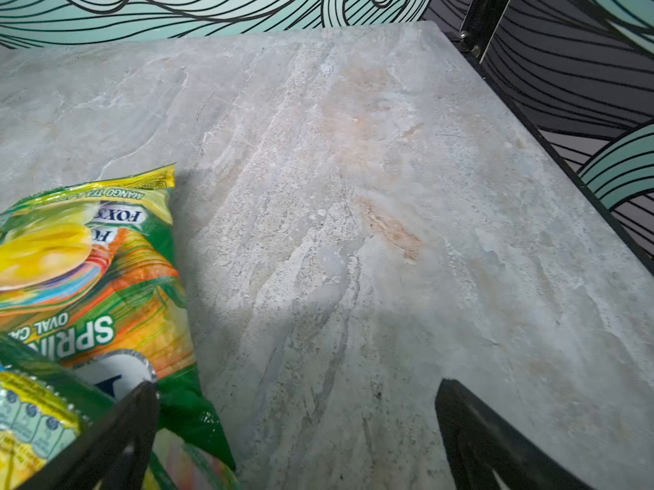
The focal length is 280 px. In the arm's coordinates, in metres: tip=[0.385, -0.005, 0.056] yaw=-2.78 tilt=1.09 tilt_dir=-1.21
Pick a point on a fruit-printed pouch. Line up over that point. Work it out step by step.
Fruit-printed pouch: at (63, 274)
Where the gripper would land: (293, 413)
Gap right in the image ≈ -0.107 m
Gap up in the image ≈ 0.049 m
Image right, in the arm's axes = (cos(yaw), sin(yaw)) = (cos(-2.78), sin(-2.78)) = (-0.935, -0.354)
Image up, in the arm's axes = (-sin(yaw), cos(yaw)) = (0.354, -0.935)
Move = gap right · image right + gap up · image up = -0.107 · (-0.935, -0.354) + 0.049 · (0.354, -0.935) = (0.117, -0.008) m
Target = tip + move = (0.385, -0.005) + (0.117, -0.008) = (0.502, -0.013) m
Length of the move = √(0.117² + (-0.008)²) = 0.117 m
Lined up to begin with (within 0.02 m)? 0.117 ≥ 0.02, so no
